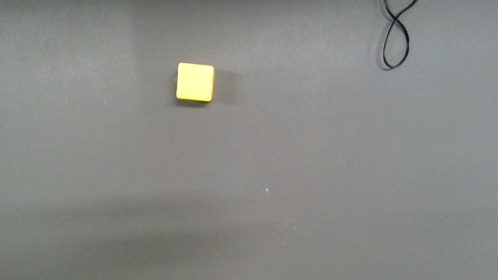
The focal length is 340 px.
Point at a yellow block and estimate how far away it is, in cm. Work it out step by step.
Position in the image: (195, 78)
Edges: (177, 80), (213, 84)
Size in the image = sqrt((213 - 177)**2 + (84 - 80)**2) = 36 px
True size ~ 5.3 cm
Depth = focal length * true size / size in the image = 340 * 5.3 / 36 = 50.1 cm
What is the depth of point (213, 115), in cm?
54.2
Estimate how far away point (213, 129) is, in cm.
54.7
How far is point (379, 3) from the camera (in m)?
0.502
